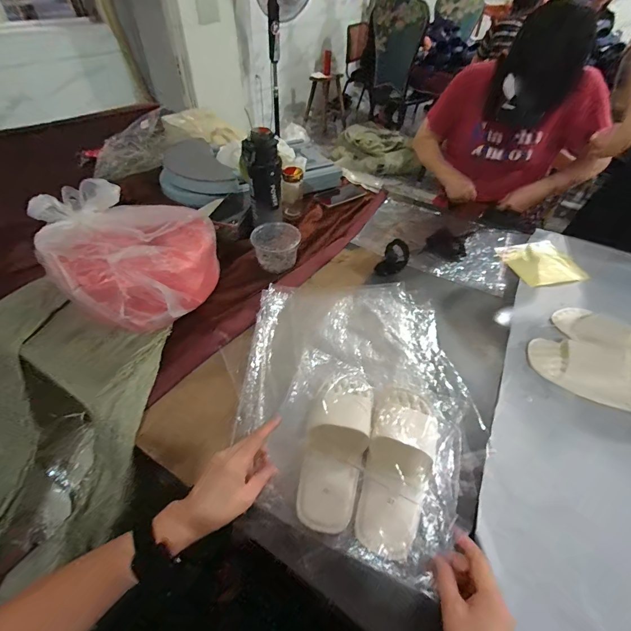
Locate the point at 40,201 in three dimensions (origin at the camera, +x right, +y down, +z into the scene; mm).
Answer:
(-466, -194, 568)

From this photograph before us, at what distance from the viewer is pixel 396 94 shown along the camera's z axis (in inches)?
93.70

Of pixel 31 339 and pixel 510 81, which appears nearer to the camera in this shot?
pixel 31 339

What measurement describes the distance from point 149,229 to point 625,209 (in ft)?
3.87

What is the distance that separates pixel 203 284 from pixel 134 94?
194.7 cm

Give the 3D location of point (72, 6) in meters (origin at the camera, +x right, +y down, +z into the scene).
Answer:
(-1.211, -1.540, 1.666)

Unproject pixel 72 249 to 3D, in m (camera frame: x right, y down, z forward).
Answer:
(-0.402, -0.109, 0.555)

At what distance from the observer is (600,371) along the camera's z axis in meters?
0.57

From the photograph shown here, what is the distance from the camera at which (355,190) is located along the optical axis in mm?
1040

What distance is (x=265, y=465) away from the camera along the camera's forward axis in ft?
1.57

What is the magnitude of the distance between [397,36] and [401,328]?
7.500 ft

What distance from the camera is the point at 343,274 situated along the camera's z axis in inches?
30.70

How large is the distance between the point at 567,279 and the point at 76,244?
102.5 centimetres

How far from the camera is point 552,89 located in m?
0.83

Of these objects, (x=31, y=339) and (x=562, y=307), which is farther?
(x=562, y=307)

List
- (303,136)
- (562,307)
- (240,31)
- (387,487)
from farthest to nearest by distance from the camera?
(303,136), (240,31), (562,307), (387,487)

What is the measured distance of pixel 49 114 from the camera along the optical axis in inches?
64.47

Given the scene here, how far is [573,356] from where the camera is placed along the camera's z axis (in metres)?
0.59

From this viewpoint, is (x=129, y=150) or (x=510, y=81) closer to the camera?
(x=510, y=81)

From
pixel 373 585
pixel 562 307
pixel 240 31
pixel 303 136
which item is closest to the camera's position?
pixel 373 585

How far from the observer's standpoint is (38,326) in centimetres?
64.3

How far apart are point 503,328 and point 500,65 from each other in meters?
0.70

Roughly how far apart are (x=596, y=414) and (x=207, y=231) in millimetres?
774
